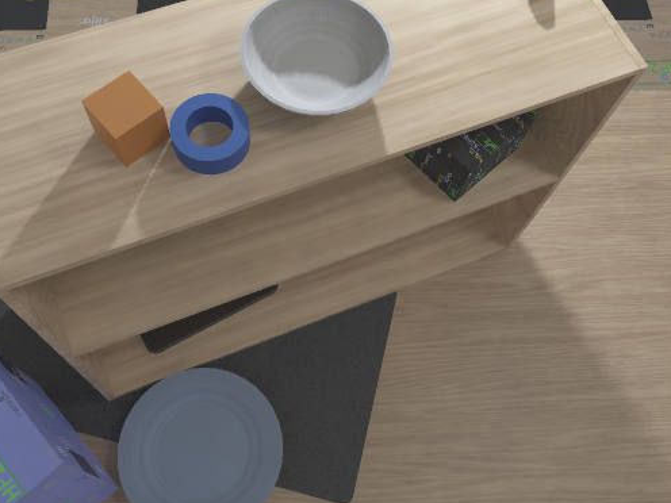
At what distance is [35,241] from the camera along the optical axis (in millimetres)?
469

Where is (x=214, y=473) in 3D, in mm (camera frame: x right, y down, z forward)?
(-124, 227, 757)

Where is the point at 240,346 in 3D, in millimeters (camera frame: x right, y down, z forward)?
(-105, 104, 806)

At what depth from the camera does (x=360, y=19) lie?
0.531m

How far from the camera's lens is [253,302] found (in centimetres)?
81.9

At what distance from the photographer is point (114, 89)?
473 mm

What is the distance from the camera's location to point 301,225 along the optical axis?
26.65 inches

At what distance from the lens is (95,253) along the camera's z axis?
0.469 meters

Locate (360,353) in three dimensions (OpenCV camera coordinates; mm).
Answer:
(27, 113, 821)

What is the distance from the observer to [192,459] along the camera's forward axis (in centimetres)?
76.1

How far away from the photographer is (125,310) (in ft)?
2.079

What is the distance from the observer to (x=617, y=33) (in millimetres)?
567
